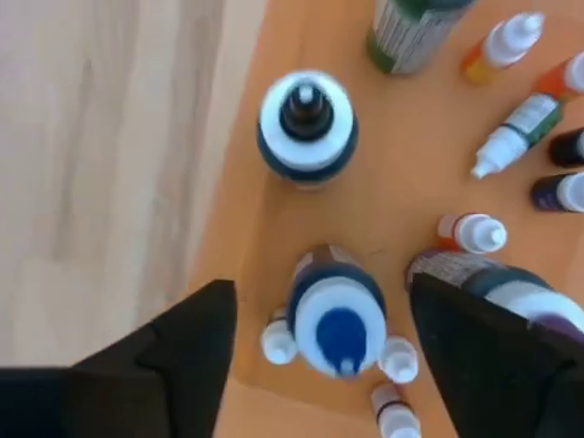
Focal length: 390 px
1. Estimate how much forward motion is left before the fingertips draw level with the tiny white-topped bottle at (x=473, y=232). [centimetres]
5.5 cm.
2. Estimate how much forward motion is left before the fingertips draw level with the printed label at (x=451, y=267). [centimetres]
3.8 cm.
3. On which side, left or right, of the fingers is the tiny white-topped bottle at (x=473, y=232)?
Right.
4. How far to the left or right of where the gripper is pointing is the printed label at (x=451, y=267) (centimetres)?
5.2 cm right.
